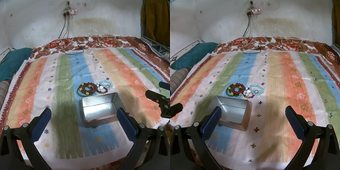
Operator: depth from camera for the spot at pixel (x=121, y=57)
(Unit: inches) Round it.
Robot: approx. 26 inches
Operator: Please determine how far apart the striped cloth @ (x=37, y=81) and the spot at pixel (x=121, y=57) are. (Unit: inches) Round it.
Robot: approx. 28 inches
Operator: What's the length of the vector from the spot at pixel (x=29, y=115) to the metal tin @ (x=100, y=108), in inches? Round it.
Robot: approx. 13 inches
